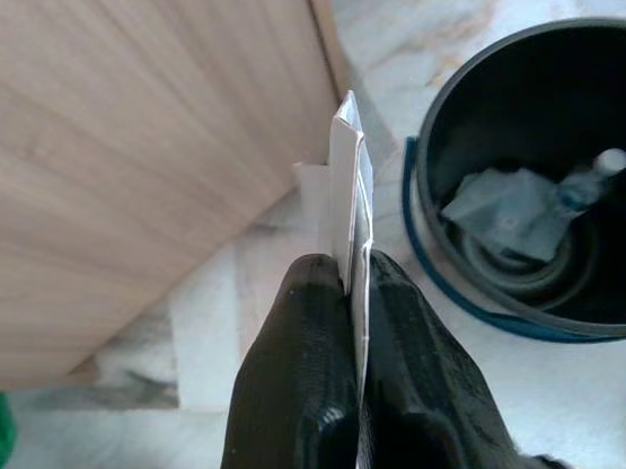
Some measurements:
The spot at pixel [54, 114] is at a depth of 0.30 metres.
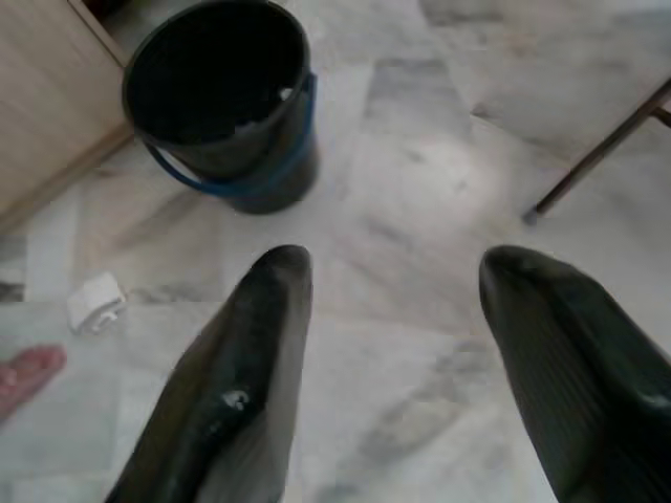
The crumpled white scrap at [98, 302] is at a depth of 0.80 metres.
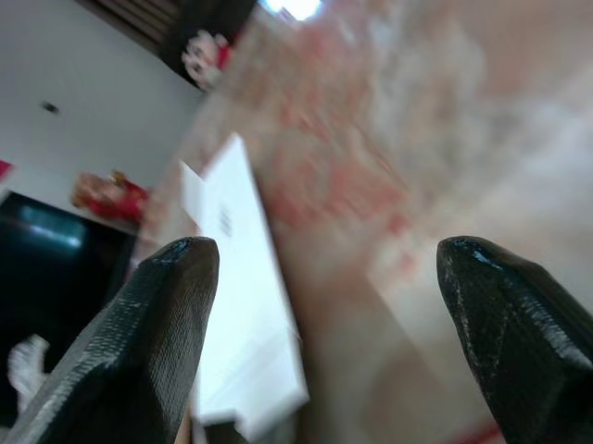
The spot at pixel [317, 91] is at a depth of 0.32 metres.
